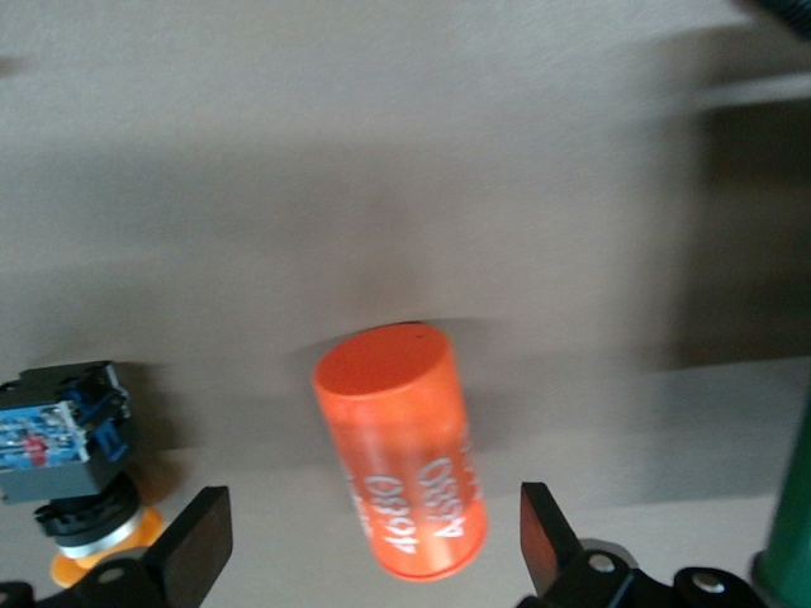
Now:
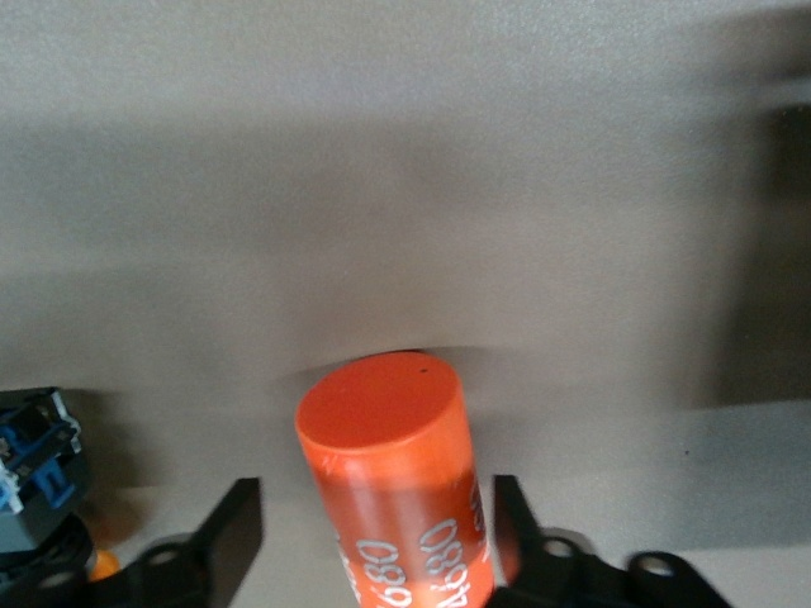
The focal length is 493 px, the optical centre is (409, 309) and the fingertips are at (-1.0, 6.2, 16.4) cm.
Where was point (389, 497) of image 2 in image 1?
[392, 437]
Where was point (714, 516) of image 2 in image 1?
[684, 469]
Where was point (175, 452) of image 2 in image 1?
[209, 418]
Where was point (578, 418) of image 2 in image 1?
[557, 381]
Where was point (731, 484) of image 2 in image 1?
[698, 439]
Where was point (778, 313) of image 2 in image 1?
[725, 284]
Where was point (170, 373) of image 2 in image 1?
[205, 346]
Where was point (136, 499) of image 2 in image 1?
[175, 460]
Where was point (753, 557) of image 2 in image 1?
[722, 507]
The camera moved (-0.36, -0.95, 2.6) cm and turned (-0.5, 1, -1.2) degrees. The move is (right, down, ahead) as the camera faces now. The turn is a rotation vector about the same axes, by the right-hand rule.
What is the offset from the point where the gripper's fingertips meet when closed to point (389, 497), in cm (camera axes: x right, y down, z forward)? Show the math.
Same point in image 1: (392, 437)
Lens distortion: small
Without the rotation = (392, 437) rotated by (0.5, -1, 1.2) degrees = (381, 432)
Parallax in y = 432 - 497 = -65 px
Pixels from centre = 432 - 309 = 123 px
Depth = (focal length · move down - pixels from centre · move ahead) / parallax = (493 · (-0.95) - 123 · 2.6) / (-65) = (-468.35 - 319.8) / (-65) = -788.15 / (-65) = 12.1 cm
Right of the camera = (x - centre x) · depth / focal length = (389 - 409) · 12.1 / 493 = -0.5 cm
Down from the camera = (y - centre y) · depth / focal length = (497 - 309) · 12.1 / 493 = 4.6 cm
Offset = (right, down, depth) - fingertips = (-0.5, 4.6, 12.1) - (-1.0, 6.2, 16.4) = (0.5, -1.6, -4.3) cm
Would closing now pinch that exact spot? no
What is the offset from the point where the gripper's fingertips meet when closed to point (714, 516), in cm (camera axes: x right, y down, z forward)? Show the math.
Same point in image 1: (684, 469)
Lens distortion: small
Without the rotation = (684, 469) rotated by (0.5, -1, 1.2) degrees = (669, 468)
Parallax in y = 468 - 516 = -48 px
Pixels from centre = 468 - 309 = 159 px
Depth = (focal length · move down - pixels from centre · move ahead) / parallax = (493 · (-0.95) - 159 · 2.6) / (-48) = (-468.35 - 413.4) / (-48) = -881.75 / (-48) = 18.4 cm
Right of the camera = (x - centre x) · depth / focal length = (714 - 409) · 18.4 / 493 = 11.4 cm
Down from the camera = (y - centre y) · depth / focal length = (516 - 309) · 18.4 / 493 = 7.7 cm
Offset = (right, down, depth) - fingertips = (11.4, 7.7, 18.4) - (-1.0, 6.2, 16.4) = (12.4, 1.5, 2.0) cm
Would closing now pinch that exact spot? no
